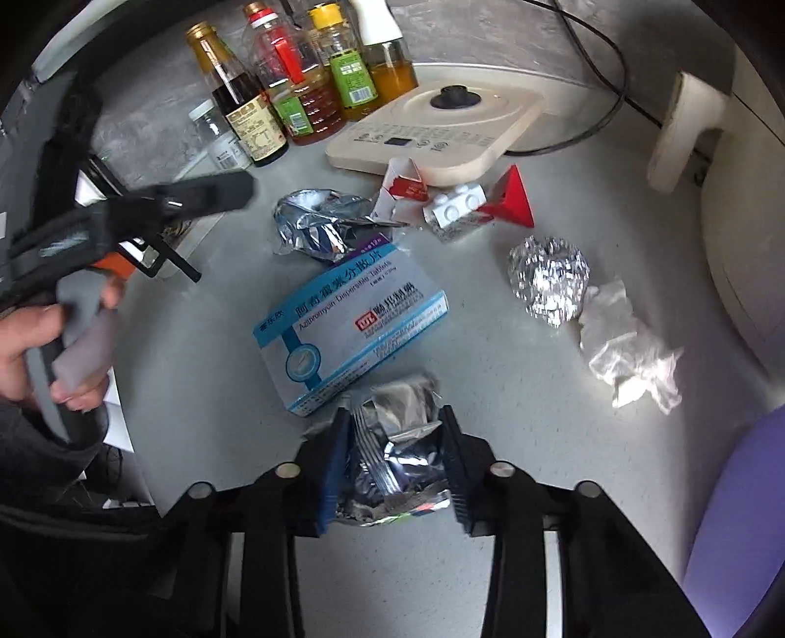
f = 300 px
Prompt: From the image, estimate how long the blue-and-white box near x=344, y=322 really is. (in centimetres) Roughly is fine.
Response: 10

Prompt: Need depth of the blue-and-white box near x=344, y=322 from the camera. (in centimetres) Roughly is fine.
Response: 16

